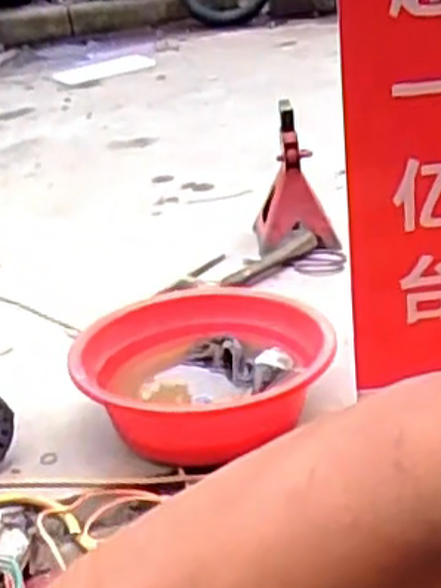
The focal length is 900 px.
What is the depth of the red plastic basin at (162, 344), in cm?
132.2
